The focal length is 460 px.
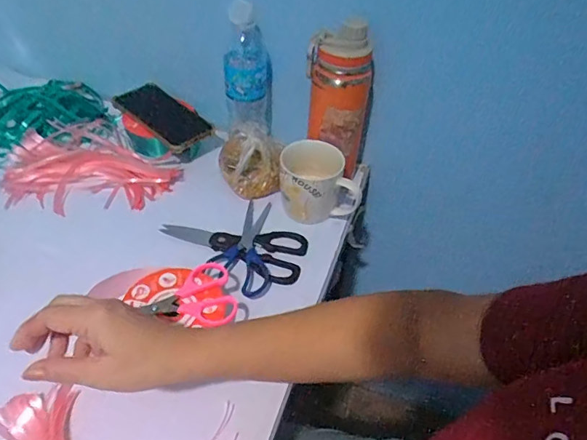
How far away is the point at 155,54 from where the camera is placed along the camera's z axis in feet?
2.647

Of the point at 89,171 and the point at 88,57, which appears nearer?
the point at 89,171

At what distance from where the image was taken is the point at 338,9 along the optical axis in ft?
1.762

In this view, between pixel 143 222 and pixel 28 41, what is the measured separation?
0.478 metres

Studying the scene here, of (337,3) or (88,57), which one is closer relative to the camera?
(337,3)

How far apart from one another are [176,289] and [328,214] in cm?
23.4

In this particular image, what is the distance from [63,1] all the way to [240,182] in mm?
444

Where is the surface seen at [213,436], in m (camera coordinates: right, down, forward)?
(-0.078, 0.212, 0.444)

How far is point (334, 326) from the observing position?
39.3 centimetres

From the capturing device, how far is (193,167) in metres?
0.721

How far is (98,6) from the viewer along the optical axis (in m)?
0.762

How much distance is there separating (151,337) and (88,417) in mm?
159

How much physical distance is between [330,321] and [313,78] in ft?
1.122

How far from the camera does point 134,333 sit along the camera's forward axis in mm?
354

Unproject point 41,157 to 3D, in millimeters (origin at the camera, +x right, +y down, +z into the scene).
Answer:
(-381, -94, 702)

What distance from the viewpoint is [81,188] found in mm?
667

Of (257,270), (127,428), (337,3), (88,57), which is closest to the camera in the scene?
(127,428)

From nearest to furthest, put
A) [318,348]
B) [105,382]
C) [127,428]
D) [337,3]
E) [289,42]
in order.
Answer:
[105,382], [318,348], [127,428], [337,3], [289,42]

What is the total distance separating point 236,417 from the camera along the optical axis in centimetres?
45.4

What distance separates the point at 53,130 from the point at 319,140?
0.434 meters

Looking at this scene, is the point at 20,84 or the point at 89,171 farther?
the point at 20,84

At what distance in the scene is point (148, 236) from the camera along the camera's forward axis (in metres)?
0.618

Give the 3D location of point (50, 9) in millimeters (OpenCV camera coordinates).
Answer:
(-411, -357, 791)
